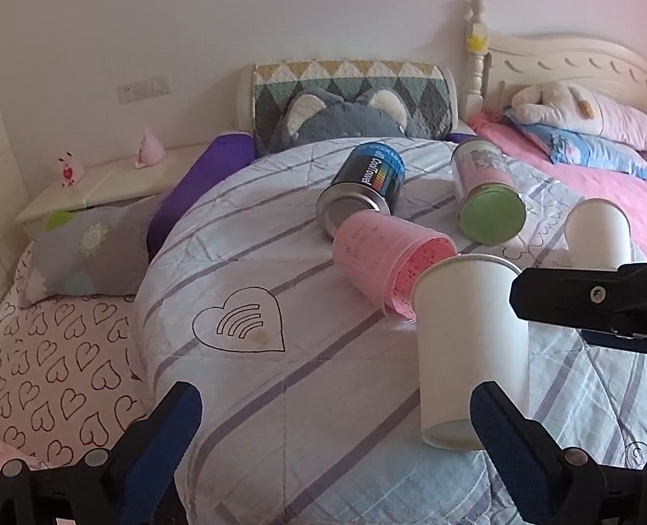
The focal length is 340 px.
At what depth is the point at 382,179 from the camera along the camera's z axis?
0.289 metres

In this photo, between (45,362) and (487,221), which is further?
(45,362)

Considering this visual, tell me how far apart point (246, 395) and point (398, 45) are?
1.315m

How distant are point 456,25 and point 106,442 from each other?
1.677 metres

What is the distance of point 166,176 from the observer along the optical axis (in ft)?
3.597

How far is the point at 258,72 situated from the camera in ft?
3.477

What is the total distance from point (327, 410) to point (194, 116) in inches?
54.16

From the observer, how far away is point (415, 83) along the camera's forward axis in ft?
3.406

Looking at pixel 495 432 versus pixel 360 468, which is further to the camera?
pixel 360 468

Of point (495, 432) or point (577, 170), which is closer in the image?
point (495, 432)

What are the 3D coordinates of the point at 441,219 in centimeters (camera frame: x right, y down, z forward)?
(12.1, -4.6, 34.0)

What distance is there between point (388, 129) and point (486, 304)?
36.62 inches

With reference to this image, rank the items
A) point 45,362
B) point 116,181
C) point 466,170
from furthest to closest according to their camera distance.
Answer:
point 116,181 → point 45,362 → point 466,170

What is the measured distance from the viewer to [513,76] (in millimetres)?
1087

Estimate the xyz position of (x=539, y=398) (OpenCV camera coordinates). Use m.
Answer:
(0.134, 0.082, 0.170)

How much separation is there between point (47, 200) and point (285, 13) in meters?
1.232

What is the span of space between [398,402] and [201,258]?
21.0cm

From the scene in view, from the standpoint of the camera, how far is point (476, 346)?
14.5 cm

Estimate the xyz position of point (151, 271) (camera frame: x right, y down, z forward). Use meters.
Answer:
(-0.163, 0.007, 0.297)

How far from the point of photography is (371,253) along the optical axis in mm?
216

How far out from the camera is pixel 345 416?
0.577ft

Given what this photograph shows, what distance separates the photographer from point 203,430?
173 mm

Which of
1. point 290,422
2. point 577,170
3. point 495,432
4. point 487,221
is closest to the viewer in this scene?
point 495,432
